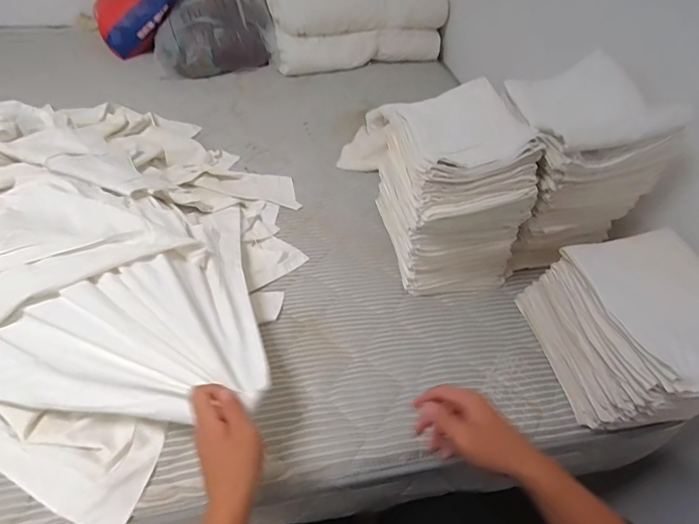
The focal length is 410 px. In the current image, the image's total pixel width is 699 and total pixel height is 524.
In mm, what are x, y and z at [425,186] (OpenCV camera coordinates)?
(125, -122, 665)

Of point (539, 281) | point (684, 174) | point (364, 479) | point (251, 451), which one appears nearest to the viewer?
point (251, 451)

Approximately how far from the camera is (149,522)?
0.549 m

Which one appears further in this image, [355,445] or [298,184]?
[298,184]

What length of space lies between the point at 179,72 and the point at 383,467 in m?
1.403

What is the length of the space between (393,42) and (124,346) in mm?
1334

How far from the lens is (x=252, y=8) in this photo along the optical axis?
4.702ft

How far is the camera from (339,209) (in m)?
1.011

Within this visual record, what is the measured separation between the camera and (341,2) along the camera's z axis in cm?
135.6

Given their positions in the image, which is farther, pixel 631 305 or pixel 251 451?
pixel 631 305

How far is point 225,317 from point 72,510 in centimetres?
29.5

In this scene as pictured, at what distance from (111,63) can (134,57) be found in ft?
0.251

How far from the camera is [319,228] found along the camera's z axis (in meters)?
0.972

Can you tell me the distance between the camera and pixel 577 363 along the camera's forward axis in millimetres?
662

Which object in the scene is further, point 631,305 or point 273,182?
point 273,182

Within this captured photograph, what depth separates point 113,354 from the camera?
22.87 inches

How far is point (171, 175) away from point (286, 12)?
2.419ft

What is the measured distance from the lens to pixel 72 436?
0.591 meters

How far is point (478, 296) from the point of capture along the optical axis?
2.717ft

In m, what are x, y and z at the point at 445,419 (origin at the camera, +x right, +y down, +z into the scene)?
(0.112, 0.182, 0.472)

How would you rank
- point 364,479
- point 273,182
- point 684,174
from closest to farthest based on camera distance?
point 364,479 → point 684,174 → point 273,182

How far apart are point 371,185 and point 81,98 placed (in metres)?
0.981

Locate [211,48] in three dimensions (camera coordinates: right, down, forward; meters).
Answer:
(-0.456, -0.711, 1.418)
